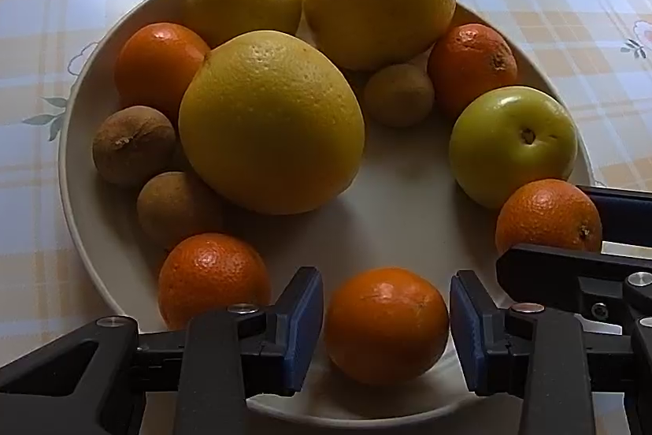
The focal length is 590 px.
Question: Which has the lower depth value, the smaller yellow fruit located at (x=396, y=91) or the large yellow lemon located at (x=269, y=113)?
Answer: The large yellow lemon is closest.

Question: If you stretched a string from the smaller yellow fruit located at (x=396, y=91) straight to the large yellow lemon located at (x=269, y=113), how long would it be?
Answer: It comes to 7.3 centimeters.

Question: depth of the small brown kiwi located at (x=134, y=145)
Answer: It's roughly 17.7 centimeters from the lens.

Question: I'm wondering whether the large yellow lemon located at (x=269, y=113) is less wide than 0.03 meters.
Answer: Nope.

